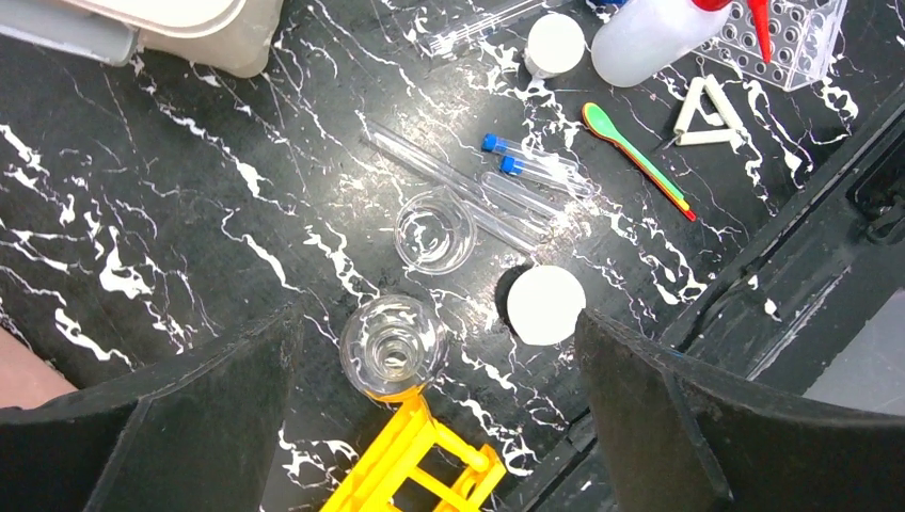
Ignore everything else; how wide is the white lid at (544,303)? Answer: roughly 0.066 m
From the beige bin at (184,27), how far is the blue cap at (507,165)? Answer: roughly 0.244 m
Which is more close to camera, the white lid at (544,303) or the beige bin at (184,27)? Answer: The beige bin is closer to the camera.
